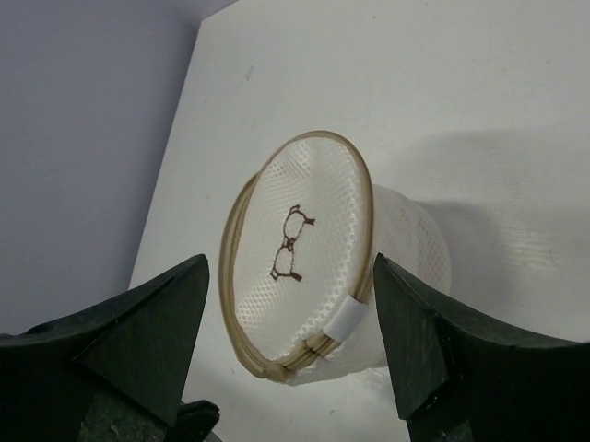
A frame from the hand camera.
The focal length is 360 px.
Give the lateral move that would center the gripper on the laundry bag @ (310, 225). Answer in cm.
Answer: Right: 1.0 cm
Along the tool's pointing axis, how far past the tip is the laundry bag (cm)?
Answer: 6.5 cm
